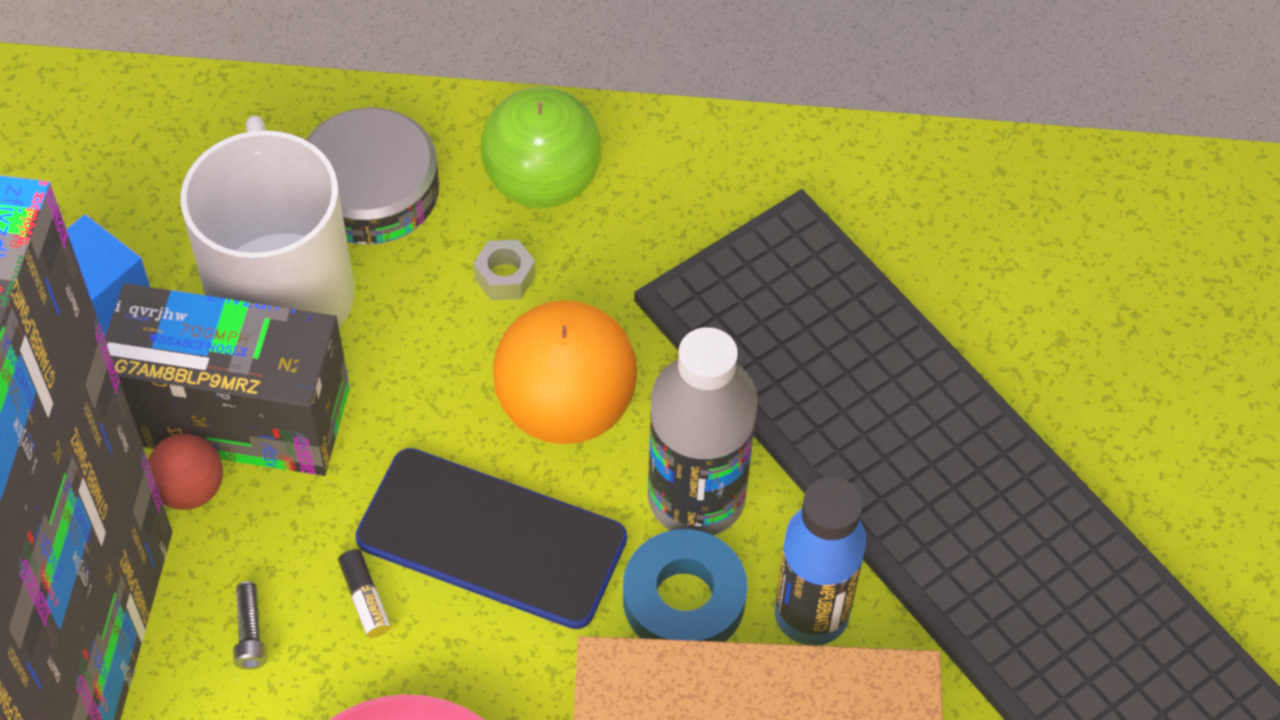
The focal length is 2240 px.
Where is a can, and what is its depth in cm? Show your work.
Pixel: (380, 172)
Edge pixels: (356, 109), (407, 234)
Apparent size = √((407 - 356)² + (234 - 109)²) = 135 px
Physical size ≈ 8.6 cm
Depth = focal length × physical size / apparent size = 2240 × 8.6 / 135 = 142.7 cm
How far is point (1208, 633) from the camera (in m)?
1.230
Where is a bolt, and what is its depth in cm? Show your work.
Pixel: (248, 629)
Edge pixels: (250, 581), (250, 669)
Apparent size = 669 - 581 = 88 px
Physical size ≈ 4.9 cm
Depth = focal length × physical size / apparent size = 2240 × 4.9 / 88 = 124.7 cm
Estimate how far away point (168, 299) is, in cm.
125.4
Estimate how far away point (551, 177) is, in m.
1.342
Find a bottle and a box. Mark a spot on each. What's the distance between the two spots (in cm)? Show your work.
Bottle: pixel (701, 435), depth ≈ 117.7 cm
Box: pixel (231, 375), depth ≈ 122.9 cm
Gap in the image plane ≈ 25.9 cm
Depth gap = 122.9 - 117.7 = 5.2 cm
Distance = √(gap in the image plane² + depth gap²) = √(25.9² + 5.2²) = 26.4 cm
